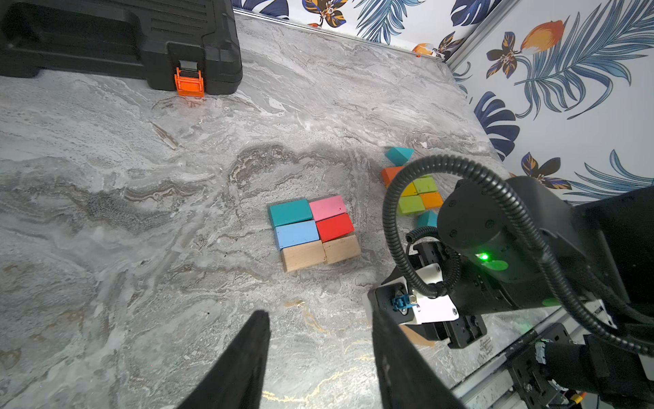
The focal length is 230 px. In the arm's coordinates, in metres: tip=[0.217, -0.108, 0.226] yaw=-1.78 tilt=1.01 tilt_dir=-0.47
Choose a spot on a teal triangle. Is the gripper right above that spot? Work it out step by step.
Teal triangle: pixel (399, 155)
Going straight down, the gripper lands at: (253, 323)
Error right in the picture ≈ 0.247 m
Error up in the picture ≈ 0.280 m
Picture right, in the arm's axes = (cos(yaw), sin(yaw)) = (cos(-1.78), sin(-1.78)) = (-0.208, -0.978)
Picture up, in the arm's axes = (-sin(yaw), cos(yaw)) = (0.978, -0.208)
Move = error right × picture right + error up × picture up = 0.247 × (-0.208, -0.978) + 0.280 × (0.978, -0.208) = (0.222, -0.300) m
Target = tip + move = (0.217, -0.108) + (0.222, -0.300) = (0.439, -0.408) m
Distance to move = √(0.222² + (-0.300)²) = 0.373 m
Lined up (within 0.02 m)? 0.373 ≥ 0.02, so no
